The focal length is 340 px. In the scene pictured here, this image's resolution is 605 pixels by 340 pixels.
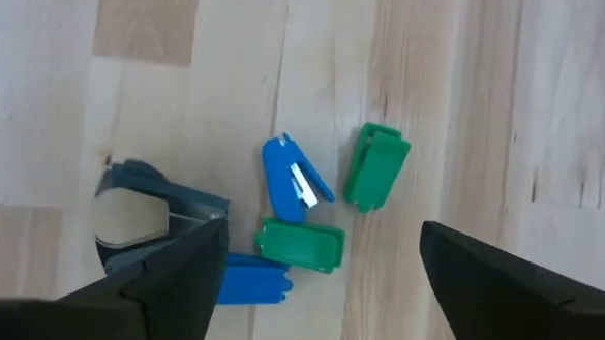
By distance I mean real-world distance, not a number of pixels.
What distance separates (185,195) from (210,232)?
5.8cm

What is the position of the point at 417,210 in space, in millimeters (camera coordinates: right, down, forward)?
(58, 20, 171)

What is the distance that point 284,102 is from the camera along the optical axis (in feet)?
0.545

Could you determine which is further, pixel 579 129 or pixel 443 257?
pixel 579 129

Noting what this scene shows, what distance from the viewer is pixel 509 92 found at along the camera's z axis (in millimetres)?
177

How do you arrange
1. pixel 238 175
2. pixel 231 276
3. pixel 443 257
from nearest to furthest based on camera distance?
pixel 443 257, pixel 231 276, pixel 238 175

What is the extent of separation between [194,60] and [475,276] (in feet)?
0.482

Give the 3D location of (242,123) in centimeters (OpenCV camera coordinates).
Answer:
(-2.9, -2.3, 16.4)

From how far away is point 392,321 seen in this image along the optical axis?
0.556ft

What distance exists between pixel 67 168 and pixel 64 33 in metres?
0.064

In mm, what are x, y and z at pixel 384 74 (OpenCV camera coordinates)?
(41, -48, 171)

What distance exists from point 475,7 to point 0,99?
237 mm

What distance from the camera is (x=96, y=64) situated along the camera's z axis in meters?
0.158

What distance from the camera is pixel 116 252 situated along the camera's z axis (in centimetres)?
13.6

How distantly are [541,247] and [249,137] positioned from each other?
161 millimetres

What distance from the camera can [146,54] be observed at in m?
0.160

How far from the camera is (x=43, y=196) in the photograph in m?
0.155

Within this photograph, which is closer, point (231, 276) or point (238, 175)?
point (231, 276)

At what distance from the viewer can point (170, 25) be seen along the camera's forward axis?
0.530ft

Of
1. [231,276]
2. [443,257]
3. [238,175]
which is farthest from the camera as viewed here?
[238,175]

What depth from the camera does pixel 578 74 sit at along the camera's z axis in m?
0.180

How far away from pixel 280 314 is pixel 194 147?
92mm
